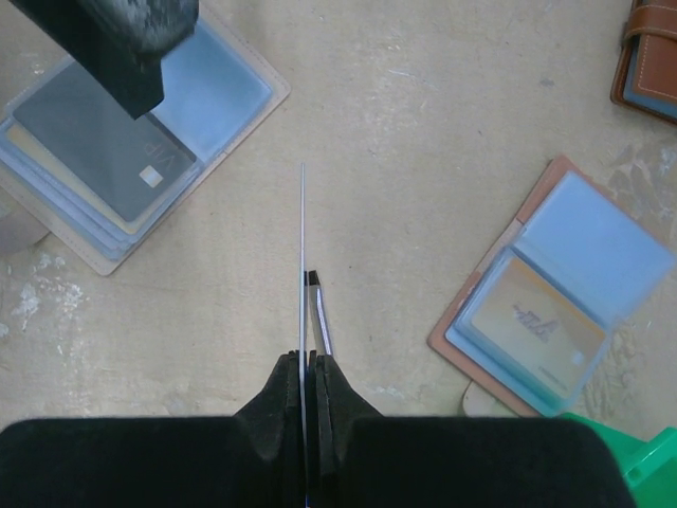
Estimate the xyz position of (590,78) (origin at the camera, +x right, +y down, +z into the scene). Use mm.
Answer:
(178, -124, 333)

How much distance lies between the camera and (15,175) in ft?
0.782

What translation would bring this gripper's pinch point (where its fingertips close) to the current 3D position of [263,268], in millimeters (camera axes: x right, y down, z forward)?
(-36, -19, 130)

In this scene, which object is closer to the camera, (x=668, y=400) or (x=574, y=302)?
(x=574, y=302)

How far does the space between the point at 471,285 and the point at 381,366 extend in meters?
0.079

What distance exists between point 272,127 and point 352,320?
0.129 m

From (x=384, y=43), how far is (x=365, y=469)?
30.8cm

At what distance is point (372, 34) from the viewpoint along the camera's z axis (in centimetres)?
29.8

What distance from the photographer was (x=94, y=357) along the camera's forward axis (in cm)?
25.5

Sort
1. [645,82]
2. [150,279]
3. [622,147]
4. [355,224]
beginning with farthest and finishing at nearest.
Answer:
[622,147], [645,82], [355,224], [150,279]

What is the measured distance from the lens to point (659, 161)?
343mm

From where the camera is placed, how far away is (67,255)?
254 millimetres

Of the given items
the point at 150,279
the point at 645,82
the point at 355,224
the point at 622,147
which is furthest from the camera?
the point at 622,147

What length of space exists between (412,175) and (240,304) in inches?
5.36

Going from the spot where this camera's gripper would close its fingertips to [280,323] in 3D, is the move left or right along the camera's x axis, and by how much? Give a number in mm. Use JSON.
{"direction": "left", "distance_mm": 26}

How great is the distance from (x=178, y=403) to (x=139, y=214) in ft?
0.368

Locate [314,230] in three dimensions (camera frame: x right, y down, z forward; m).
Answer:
(-0.015, -0.015, 0.285)

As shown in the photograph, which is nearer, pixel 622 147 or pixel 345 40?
pixel 345 40

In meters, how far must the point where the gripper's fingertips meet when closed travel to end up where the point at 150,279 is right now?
0.154

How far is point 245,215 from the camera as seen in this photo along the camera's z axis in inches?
10.89

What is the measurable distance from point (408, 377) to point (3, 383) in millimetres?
237

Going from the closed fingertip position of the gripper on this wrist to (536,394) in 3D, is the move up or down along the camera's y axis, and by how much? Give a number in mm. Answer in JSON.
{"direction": "down", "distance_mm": 63}

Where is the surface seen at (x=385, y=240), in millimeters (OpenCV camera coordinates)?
(30, -8, 295)

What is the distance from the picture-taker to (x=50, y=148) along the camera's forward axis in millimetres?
240

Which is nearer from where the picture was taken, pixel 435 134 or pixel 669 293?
pixel 435 134

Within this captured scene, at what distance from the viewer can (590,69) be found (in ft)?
1.092

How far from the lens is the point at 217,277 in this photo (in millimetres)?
271
